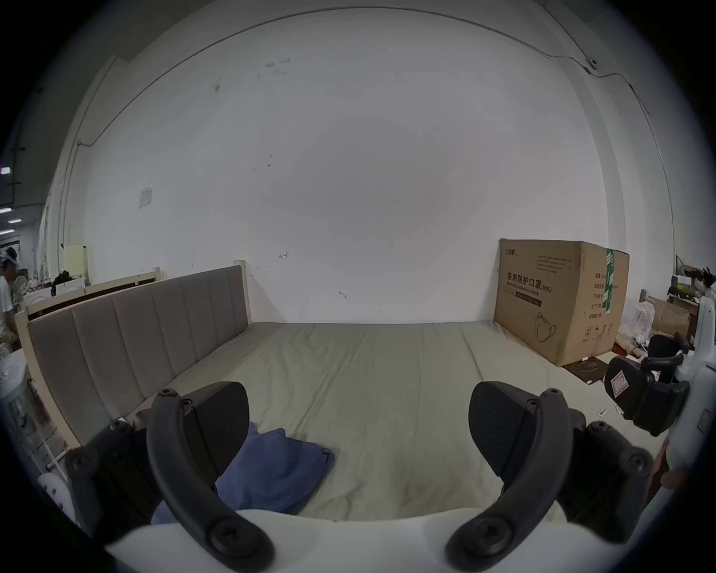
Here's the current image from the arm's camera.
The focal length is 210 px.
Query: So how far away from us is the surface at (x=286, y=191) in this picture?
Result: The surface at (x=286, y=191) sits about 106.9cm away.
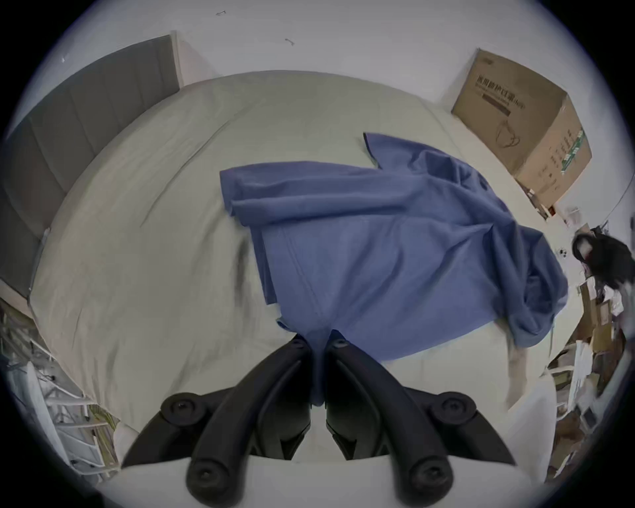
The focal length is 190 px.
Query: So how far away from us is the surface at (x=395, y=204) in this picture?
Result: The surface at (x=395, y=204) sits about 17.4cm away.
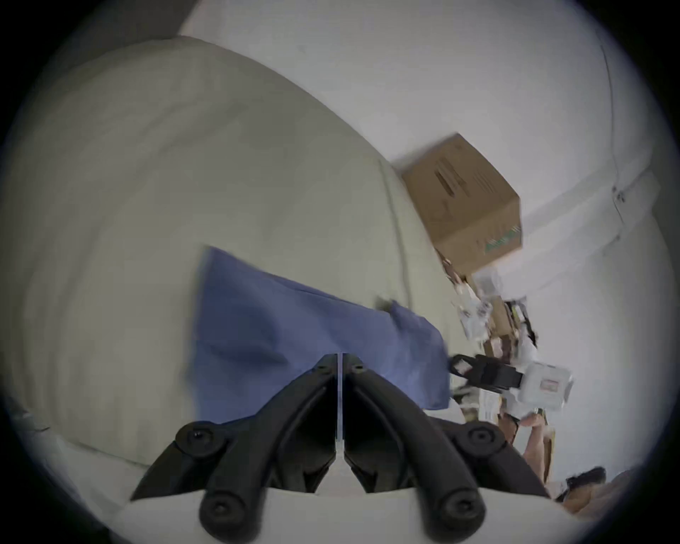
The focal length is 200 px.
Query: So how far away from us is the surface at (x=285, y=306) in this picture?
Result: The surface at (x=285, y=306) sits about 18.9cm away.
